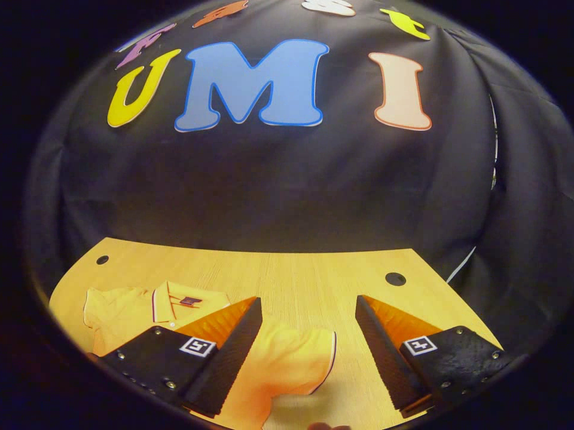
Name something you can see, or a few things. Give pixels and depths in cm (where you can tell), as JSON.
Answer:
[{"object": "table", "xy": [308, 275], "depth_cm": 40.2}, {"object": "shirt", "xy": [123, 307]}]

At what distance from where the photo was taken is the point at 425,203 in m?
0.446

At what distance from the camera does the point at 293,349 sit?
0.220 m

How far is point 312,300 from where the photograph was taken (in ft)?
1.065

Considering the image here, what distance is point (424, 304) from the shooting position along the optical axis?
10.60 inches

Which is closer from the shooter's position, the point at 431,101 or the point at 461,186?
the point at 431,101

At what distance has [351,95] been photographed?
1.147ft

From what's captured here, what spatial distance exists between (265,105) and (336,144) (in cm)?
19.5

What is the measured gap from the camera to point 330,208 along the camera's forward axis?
18.44 inches

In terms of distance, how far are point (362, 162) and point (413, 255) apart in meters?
0.326

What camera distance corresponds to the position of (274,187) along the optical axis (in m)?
0.448

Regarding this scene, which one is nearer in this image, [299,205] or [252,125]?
[252,125]

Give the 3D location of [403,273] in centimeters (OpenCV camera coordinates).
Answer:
(27.2, 15.9, 37.4)

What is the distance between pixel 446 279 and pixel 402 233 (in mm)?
359

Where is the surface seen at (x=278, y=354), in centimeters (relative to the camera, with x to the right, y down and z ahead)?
(-2.1, 22.9, 20.9)

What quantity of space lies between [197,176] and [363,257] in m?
0.485

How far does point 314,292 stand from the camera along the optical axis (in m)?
0.347
